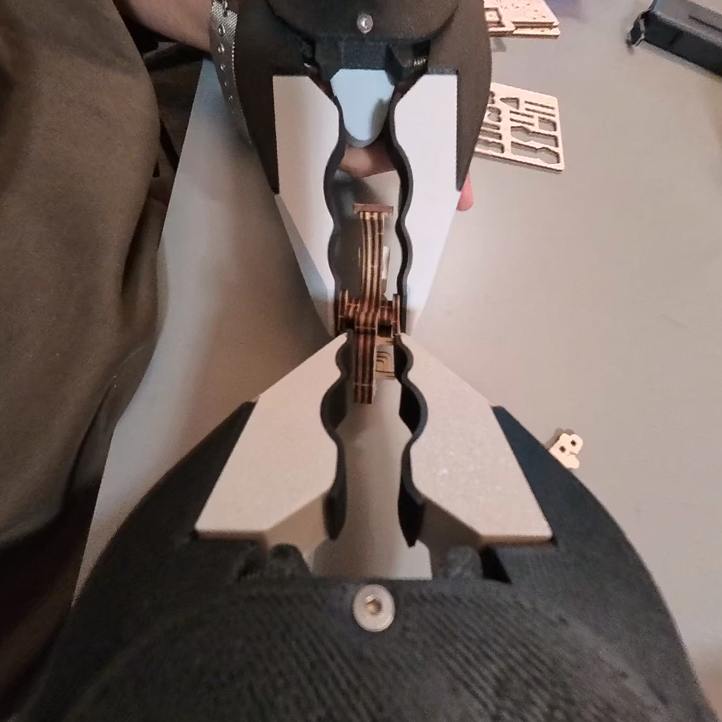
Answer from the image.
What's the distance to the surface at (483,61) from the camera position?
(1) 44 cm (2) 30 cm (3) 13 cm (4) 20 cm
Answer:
(3)
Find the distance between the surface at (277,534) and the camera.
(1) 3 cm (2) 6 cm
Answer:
(2)
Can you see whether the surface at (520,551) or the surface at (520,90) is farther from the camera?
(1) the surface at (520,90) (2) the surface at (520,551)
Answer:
(1)
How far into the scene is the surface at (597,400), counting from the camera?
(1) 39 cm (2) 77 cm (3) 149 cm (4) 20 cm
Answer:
(4)
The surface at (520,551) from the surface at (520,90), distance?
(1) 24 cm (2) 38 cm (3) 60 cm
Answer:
(2)
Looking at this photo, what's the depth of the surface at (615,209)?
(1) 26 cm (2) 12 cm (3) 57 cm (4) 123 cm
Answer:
(1)
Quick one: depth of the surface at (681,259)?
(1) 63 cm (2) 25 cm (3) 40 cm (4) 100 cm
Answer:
(2)
